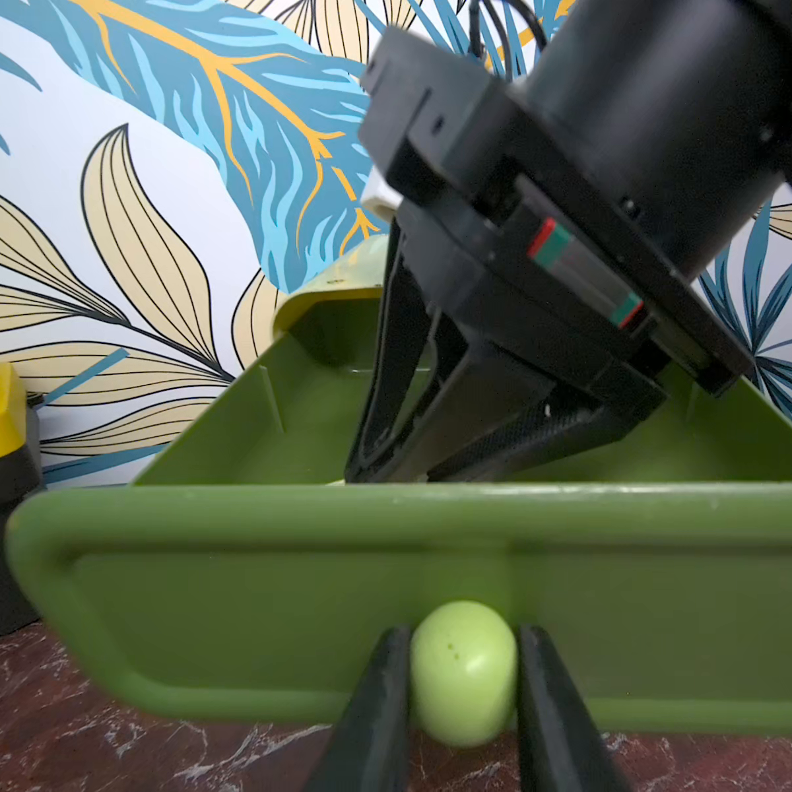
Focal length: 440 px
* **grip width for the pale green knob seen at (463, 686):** 0.019 m
